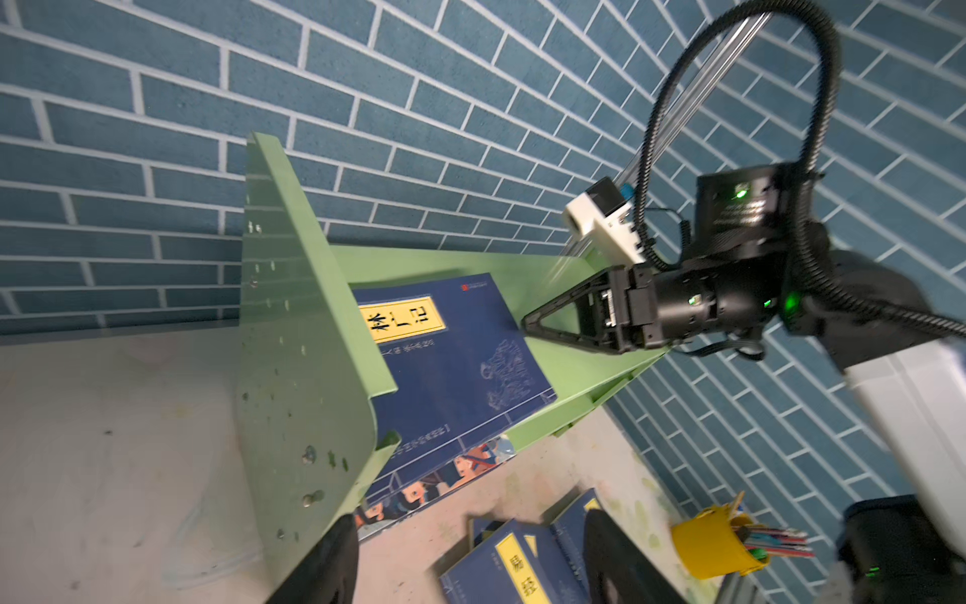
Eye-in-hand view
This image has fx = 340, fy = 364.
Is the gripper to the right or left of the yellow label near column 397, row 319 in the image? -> right
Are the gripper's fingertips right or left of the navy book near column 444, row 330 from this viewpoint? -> right
